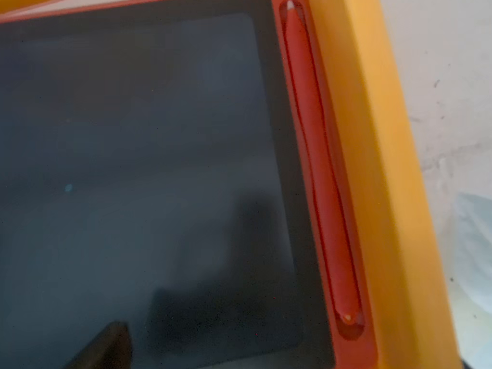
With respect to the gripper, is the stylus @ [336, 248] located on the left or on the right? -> Right.
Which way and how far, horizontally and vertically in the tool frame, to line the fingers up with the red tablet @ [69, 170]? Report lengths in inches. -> 2.9 inches left, then 1.1 inches up.
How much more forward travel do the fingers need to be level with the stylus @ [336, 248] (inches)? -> 1.0 inches.
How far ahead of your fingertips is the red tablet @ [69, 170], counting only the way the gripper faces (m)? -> 0.041 meters.
